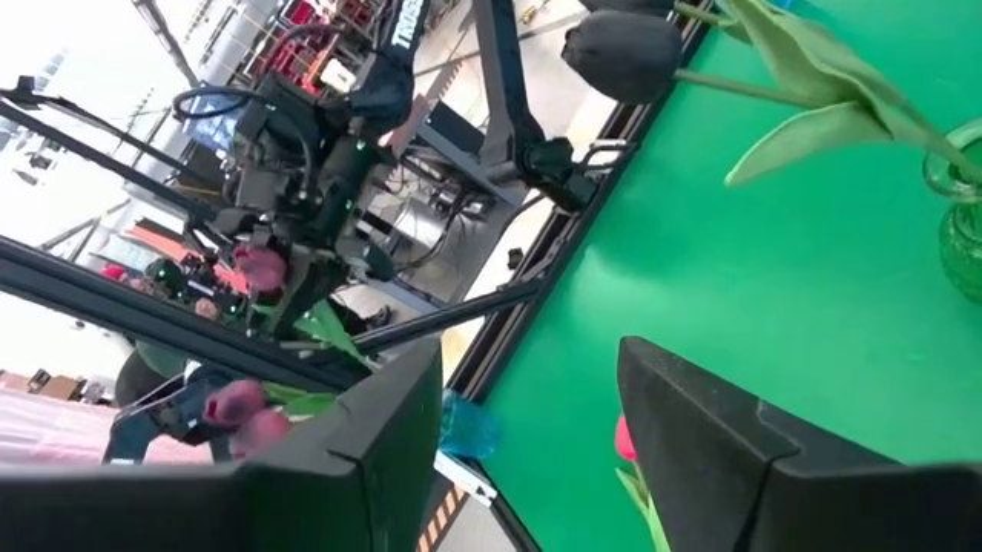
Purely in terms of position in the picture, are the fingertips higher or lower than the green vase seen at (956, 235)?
Lower
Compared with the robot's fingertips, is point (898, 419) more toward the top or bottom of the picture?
Bottom
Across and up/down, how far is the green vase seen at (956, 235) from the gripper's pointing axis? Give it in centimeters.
24.4 cm to the right / 2.1 cm down
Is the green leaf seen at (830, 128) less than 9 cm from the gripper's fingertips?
Nope
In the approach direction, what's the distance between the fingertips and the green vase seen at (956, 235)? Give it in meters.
0.165 m
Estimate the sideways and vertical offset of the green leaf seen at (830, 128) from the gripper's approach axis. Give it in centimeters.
12.4 cm to the right / 4.0 cm up
